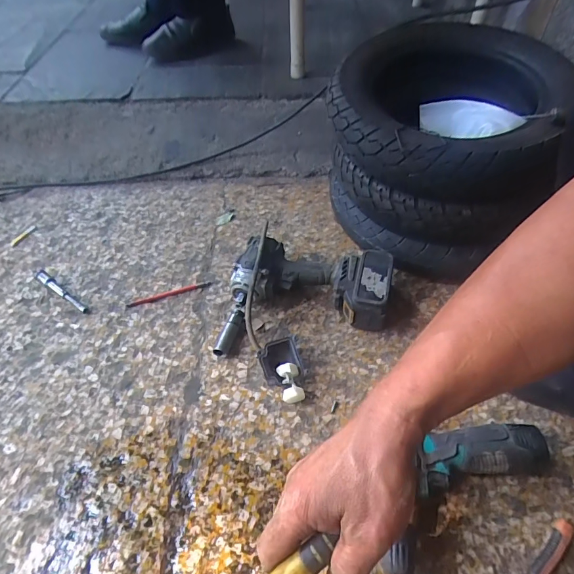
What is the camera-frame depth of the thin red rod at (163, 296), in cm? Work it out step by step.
Opposite edges: (125, 307), (211, 282)
Actual span parallel to the image plane: about 15.5 cm
Span in pixels = sqrt((211 - 125)^2 + (307 - 282)^2) = 90 px
Focal length: about 390 px
Distance = focal length * actual span / span in pixels = 390 * 15.5 / 90 = 67.2 cm
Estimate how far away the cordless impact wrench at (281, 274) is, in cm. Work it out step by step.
Opposite edges: (229, 286), (391, 286)
Actual span parallel to the image plane: about 25.5 cm
Span in pixels = 391 - 229 = 162 px
Distance = focal length * actual span / span in pixels = 390 * 25.5 / 162 = 61.4 cm
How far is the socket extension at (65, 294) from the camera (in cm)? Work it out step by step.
Opposite edges: (37, 272), (85, 313)
Actual span parallel to the image plane: about 11.1 cm
Span in pixels = sqrt((85 - 37)^2 + (313 - 272)^2) = 63 px
Distance = focal length * actual span / span in pixels = 390 * 11.1 / 63 = 68.7 cm
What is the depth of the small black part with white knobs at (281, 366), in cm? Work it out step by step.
Opposite edges: (273, 341), (294, 403)
Actual span parallel to the image plane: about 9.4 cm
Span in pixels = sqrt((294 - 273)^2 + (403 - 341)^2) = 65 px
Distance = focal length * actual span / span in pixels = 390 * 9.4 / 65 = 56.4 cm
